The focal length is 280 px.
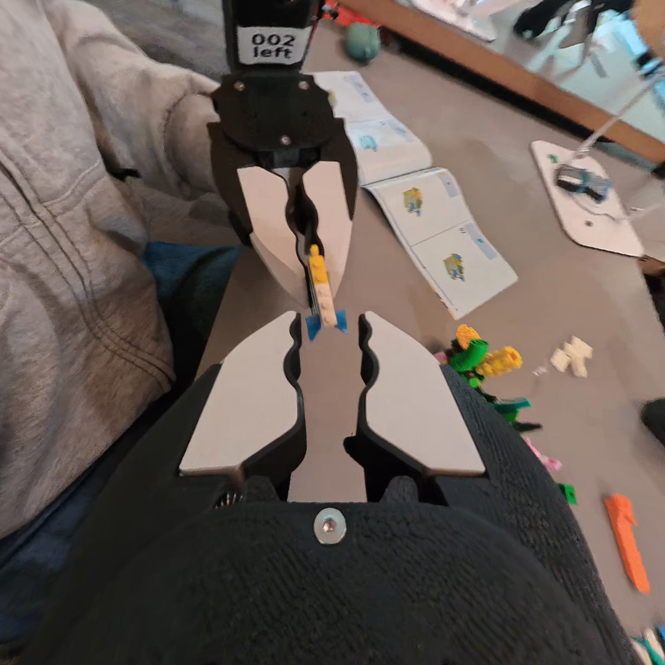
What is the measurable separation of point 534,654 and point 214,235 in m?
1.203

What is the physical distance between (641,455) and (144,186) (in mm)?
1469

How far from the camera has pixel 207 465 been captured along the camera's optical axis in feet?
0.209

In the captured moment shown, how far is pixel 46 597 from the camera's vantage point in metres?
0.233

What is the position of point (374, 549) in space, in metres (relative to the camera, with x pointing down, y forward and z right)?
(0.036, 0.047, 0.007)

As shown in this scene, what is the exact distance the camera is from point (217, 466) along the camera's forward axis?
0.208ft

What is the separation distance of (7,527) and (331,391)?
0.757 ft

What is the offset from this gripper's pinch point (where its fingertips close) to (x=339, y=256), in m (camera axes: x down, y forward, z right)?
(-0.040, 0.033, 0.005)

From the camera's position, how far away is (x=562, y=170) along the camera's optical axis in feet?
1.492

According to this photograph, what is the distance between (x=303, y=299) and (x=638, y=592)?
0.387 m

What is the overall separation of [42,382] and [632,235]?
766 millimetres

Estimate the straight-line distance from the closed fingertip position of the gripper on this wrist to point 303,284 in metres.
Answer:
0.039

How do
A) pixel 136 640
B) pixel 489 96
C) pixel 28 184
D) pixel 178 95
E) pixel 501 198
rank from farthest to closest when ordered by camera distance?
pixel 489 96
pixel 501 198
pixel 178 95
pixel 28 184
pixel 136 640

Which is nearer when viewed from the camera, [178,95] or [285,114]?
[285,114]

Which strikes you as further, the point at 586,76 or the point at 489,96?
the point at 586,76

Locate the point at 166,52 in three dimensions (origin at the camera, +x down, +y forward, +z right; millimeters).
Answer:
(-1344, 1338, -798)

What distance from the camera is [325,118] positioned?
0.181 metres

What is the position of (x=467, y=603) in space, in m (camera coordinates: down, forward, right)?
(0.040, 0.041, 0.020)

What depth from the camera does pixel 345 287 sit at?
0.277 m

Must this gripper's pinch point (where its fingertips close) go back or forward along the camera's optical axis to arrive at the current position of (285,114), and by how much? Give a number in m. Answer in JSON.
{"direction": "forward", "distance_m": 0.031}

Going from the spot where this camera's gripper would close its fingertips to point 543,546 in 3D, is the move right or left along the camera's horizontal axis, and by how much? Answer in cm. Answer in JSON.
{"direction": "right", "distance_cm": 3.9}

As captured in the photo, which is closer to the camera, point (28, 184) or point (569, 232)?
point (28, 184)

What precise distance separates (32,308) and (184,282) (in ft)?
0.683

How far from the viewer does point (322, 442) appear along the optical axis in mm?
219

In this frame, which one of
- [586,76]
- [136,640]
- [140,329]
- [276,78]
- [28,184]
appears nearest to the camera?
[136,640]

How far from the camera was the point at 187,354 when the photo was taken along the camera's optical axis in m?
0.338

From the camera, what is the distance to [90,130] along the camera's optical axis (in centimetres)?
19.9
